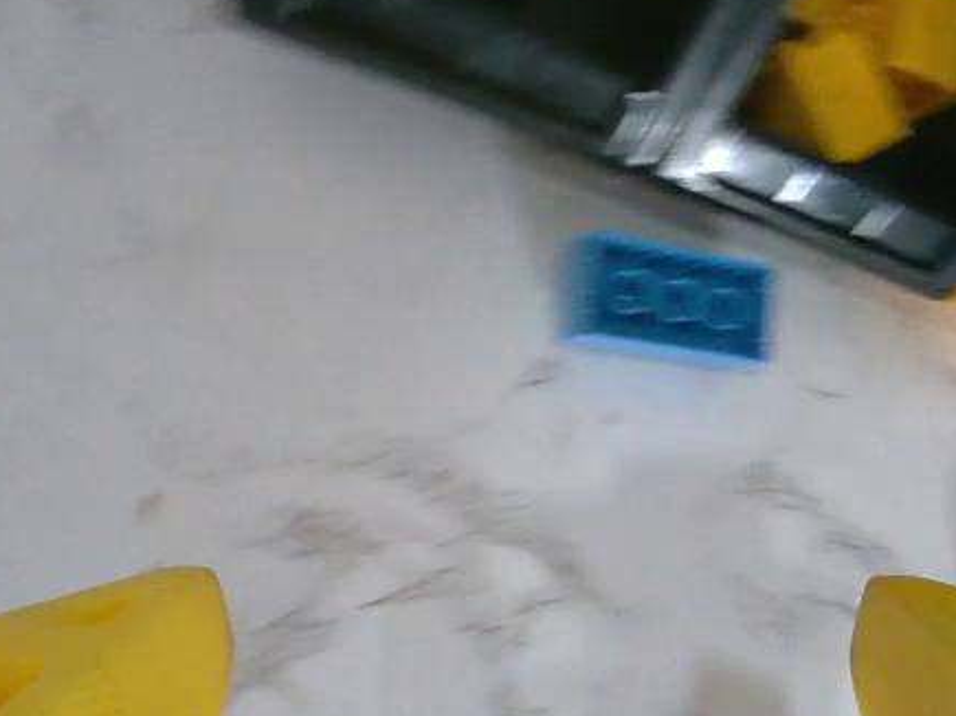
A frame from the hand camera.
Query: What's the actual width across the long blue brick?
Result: ~0.034 m
